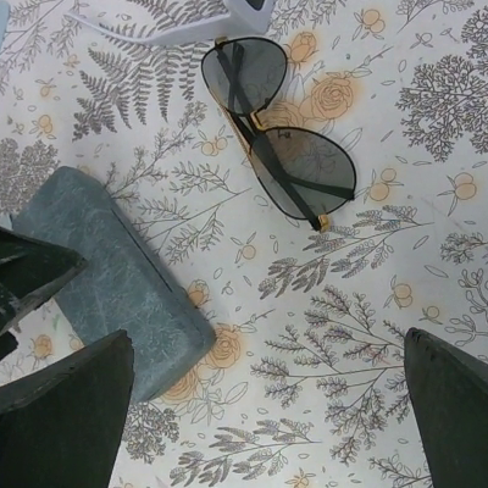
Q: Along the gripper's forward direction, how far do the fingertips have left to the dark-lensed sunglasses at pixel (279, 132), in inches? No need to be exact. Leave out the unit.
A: 7
